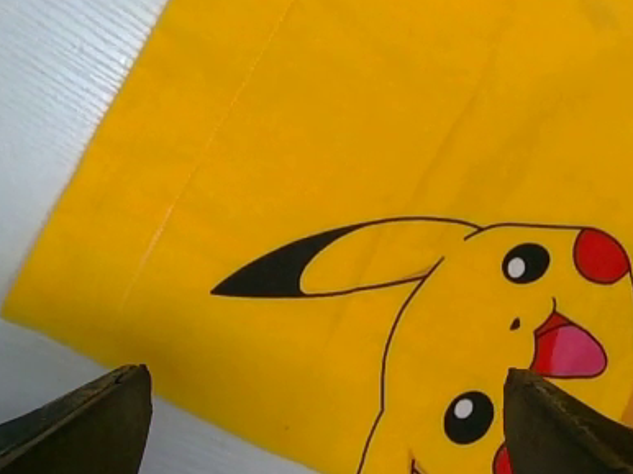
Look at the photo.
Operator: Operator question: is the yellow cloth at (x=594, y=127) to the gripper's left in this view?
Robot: no
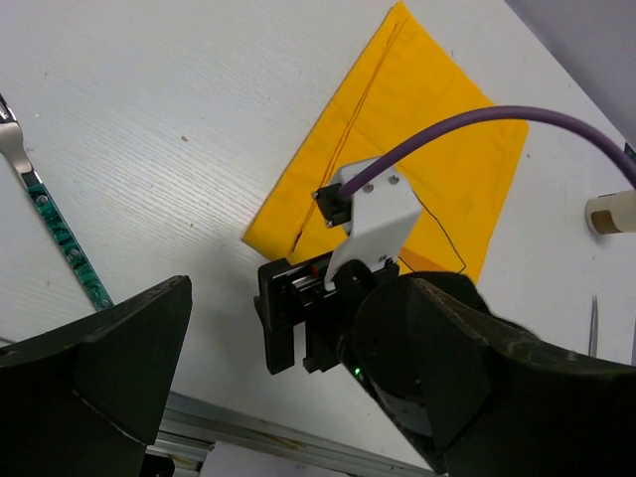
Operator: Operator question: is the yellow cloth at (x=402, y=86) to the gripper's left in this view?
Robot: no
